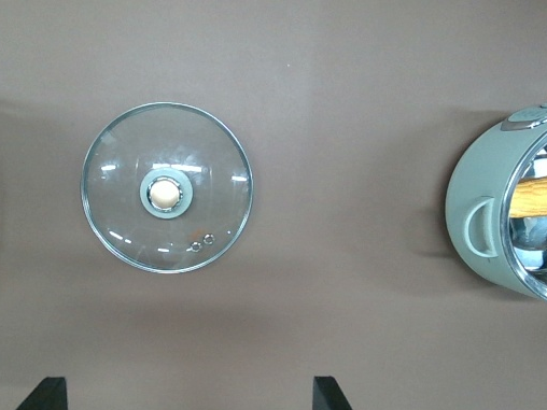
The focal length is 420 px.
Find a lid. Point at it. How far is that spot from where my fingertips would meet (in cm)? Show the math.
Where the fingertips would meet: at (191, 386), depth: about 16.4 cm
Lid: at (123, 196), depth: about 59.0 cm
Ahead = object depth - fingertip depth = 59.0 - 16.4 = 42.6 cm
Right of the fingertips: about -12.3 cm
Down from the fingertips: about -10.8 cm
Total distance = sqrt(ahead^2 + right^2 + down^2) = sqrt(42.6^2 + (-12.3)^2 + (-10.8)^2) = 45.6 cm
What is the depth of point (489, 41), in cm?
57.1
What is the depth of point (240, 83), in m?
0.571
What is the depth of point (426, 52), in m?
0.571
